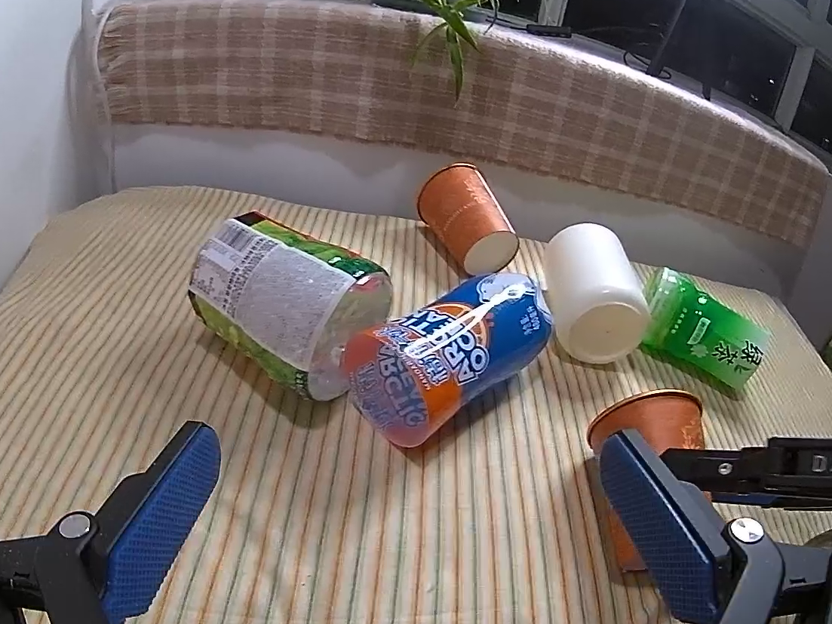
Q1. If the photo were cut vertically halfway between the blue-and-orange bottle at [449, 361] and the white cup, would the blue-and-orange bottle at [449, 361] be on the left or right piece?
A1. left

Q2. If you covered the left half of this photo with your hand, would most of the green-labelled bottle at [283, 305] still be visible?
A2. no

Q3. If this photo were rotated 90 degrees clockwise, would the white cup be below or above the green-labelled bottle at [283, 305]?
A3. below

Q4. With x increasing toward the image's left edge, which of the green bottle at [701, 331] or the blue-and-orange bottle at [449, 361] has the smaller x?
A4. the green bottle

